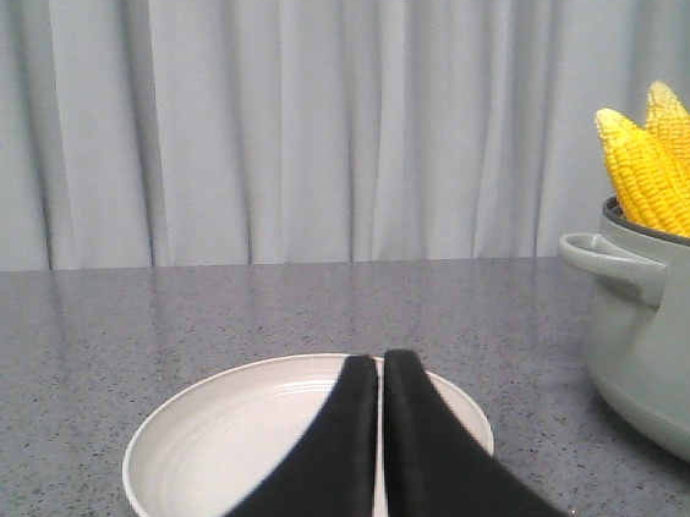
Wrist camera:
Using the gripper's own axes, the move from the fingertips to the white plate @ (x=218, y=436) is 9.1 cm to the left, 16.7 cm down and 19.0 cm forward.
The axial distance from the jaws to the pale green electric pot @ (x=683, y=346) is 16.5 cm.
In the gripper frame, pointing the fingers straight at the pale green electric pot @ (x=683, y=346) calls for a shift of 15.7 cm to the right and 9.3 cm down.
